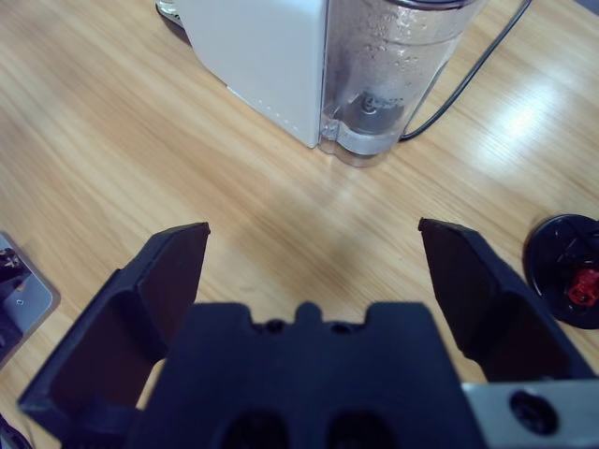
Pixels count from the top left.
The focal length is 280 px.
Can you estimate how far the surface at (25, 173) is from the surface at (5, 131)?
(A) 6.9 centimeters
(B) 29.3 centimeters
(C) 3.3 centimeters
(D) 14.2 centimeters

A

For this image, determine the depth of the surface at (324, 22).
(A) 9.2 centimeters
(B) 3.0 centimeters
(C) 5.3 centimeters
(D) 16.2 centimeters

D

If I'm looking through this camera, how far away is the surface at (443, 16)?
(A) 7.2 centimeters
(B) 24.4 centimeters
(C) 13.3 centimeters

C

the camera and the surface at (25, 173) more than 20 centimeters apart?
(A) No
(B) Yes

B

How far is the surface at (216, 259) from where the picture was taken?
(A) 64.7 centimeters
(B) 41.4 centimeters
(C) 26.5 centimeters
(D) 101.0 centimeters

C

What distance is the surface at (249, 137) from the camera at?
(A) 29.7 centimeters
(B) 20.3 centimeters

A

